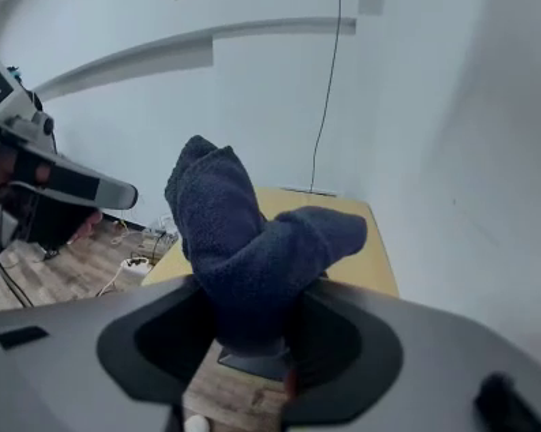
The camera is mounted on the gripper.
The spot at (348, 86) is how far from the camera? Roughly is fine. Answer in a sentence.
The camera sees the spot at (348, 86) at a depth of 30 inches.
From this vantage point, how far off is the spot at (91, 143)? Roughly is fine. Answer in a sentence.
Relative to the camera, the spot at (91, 143) sits at a depth of 56 inches.
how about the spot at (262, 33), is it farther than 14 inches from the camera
Yes.
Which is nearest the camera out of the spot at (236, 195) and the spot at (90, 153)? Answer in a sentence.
The nearer to the camera, of the spot at (236, 195) and the spot at (90, 153), is the spot at (236, 195).
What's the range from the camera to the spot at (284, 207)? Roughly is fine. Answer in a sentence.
The image puts the spot at (284, 207) at a depth of 31 inches.
